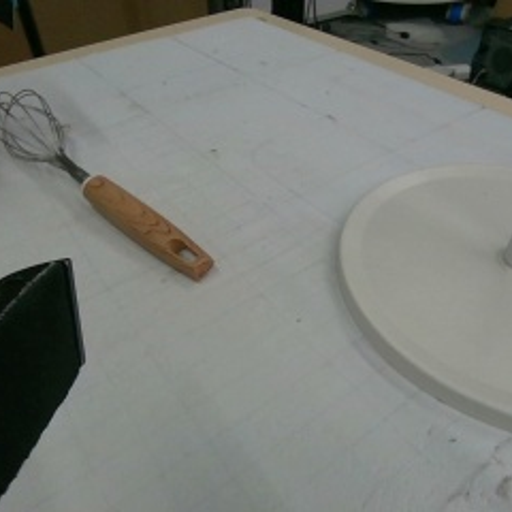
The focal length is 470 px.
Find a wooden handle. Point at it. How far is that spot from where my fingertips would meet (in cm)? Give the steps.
Where the fingertips would meet: pixel (287, 282), depth ≈ 11.2 cm
Wooden handle: pixel (124, 210), depth ≈ 30.4 cm
Ahead = object depth - fingertip depth = 30.4 - 11.2 = 19.2 cm
Right of the fingertips ≈ -9.1 cm
Down from the fingertips ≈ -3.6 cm
Straight-line distance = sqrt(ahead^2 + right^2 + down^2) = sqrt(19.2^2 + (-9.1)^2 + (-3.6)^2) = 21.6 cm
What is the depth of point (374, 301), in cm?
24.8
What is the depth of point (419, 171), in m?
0.336
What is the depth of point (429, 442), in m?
0.202
